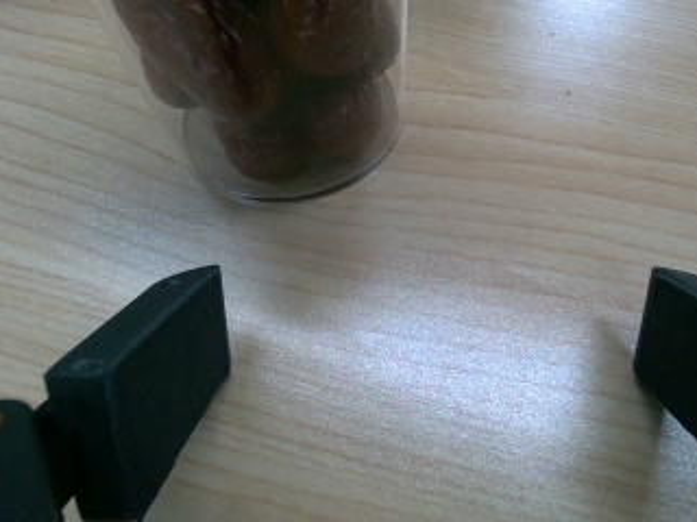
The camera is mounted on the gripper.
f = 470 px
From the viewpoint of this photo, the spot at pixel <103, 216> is 4.9 inches away.
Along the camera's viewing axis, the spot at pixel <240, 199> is 4.8 inches out.
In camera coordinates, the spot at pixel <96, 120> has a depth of 5.5 inches.
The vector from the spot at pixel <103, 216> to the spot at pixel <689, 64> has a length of 6.8 inches.
